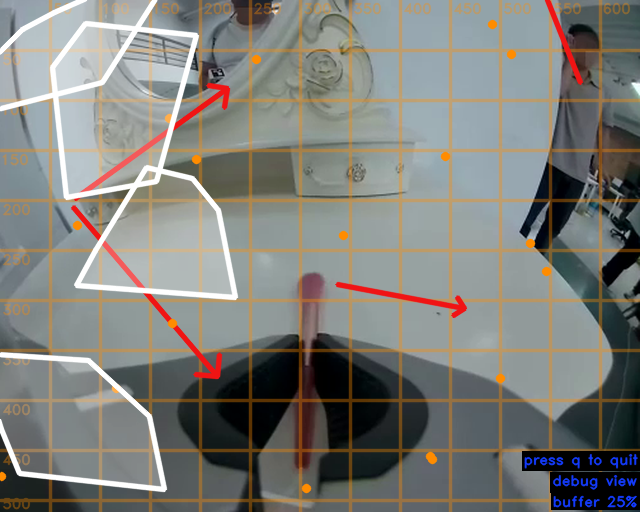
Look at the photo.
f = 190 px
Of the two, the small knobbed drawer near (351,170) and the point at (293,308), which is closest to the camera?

Pretty sure it's the point at (293,308).

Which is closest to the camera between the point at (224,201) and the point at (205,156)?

The point at (205,156) sits closer.

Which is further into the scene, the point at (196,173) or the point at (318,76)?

The point at (196,173) sits farther back.

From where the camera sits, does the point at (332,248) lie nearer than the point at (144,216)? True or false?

True.

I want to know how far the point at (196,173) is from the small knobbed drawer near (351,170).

approx 331 mm

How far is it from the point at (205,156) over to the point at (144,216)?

I get 204 mm.

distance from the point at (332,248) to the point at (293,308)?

Roughly 78 mm in a straight line.

